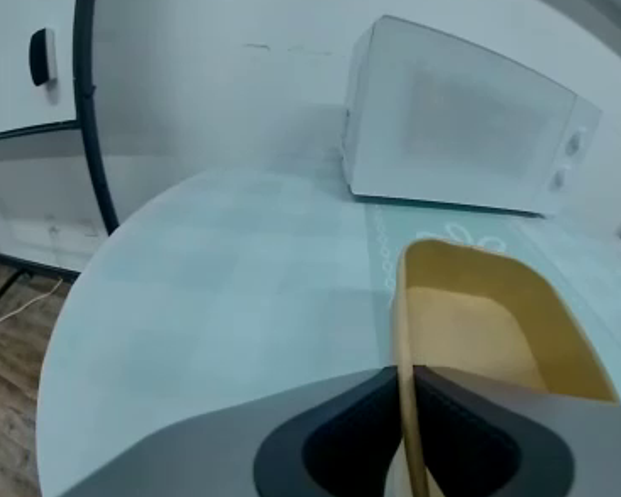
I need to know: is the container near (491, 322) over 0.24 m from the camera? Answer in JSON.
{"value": false}
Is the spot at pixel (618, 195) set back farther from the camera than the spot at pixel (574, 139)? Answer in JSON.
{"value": true}
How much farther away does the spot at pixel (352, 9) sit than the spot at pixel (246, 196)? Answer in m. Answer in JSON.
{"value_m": 0.119}
